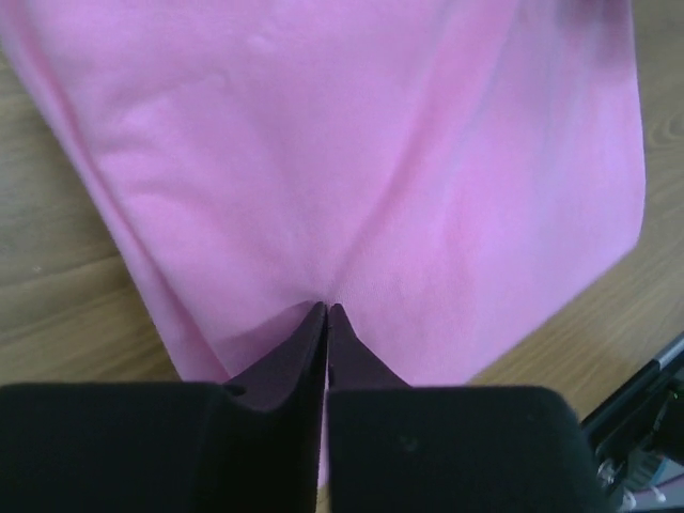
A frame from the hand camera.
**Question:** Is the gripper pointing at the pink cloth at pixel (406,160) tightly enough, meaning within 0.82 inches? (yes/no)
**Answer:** no

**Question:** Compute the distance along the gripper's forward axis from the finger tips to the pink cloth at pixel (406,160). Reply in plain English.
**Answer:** Depth-wise, along the approach, the pink cloth at pixel (406,160) lies in front of the fingers by 2.1 inches.

